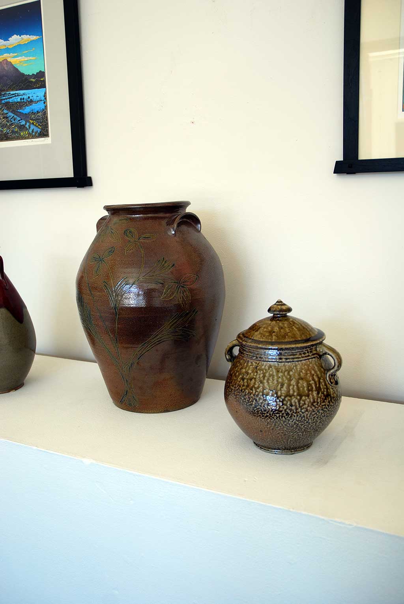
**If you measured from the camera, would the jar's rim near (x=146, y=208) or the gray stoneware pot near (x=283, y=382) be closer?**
Of the gray stoneware pot near (x=283, y=382) and the jar's rim near (x=146, y=208), the one nearer the lens is the gray stoneware pot.

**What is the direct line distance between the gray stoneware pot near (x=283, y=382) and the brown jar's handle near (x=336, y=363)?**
As the crow flies, the gray stoneware pot near (x=283, y=382) to the brown jar's handle near (x=336, y=363) is 10cm.

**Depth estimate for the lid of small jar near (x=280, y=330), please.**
The estimated depth of the lid of small jar near (x=280, y=330) from the camera is 125cm.

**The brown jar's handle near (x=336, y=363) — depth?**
The image puts the brown jar's handle near (x=336, y=363) at a depth of 125cm.

